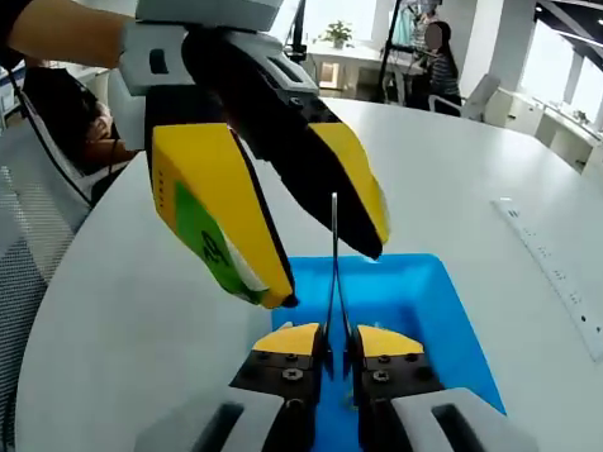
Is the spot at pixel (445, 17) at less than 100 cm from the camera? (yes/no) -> no
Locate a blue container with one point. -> (409, 289)
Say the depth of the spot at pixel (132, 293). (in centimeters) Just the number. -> 20.0
